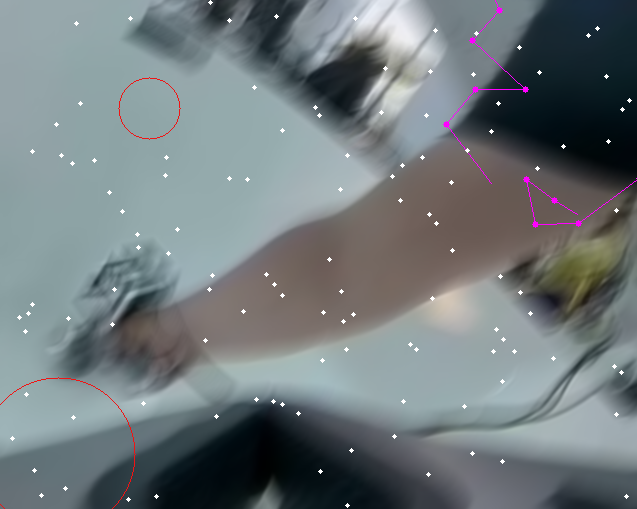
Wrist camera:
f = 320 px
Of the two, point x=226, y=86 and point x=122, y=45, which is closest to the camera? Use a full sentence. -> Between point x=122, y=45 and point x=226, y=86, the nearer to the camera turns out to be point x=122, y=45.
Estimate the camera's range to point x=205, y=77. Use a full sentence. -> The camera is separated from point x=205, y=77 by 43.6 centimetres.
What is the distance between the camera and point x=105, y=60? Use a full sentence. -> In this image, the depth of point x=105, y=60 is roughly 32.3 centimetres.
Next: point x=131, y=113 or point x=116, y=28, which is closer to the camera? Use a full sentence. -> Of point x=131, y=113 and point x=116, y=28, the lower depth value goes to point x=116, y=28.
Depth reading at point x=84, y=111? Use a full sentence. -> The distance from the camera to point x=84, y=111 is 34.1 centimetres.
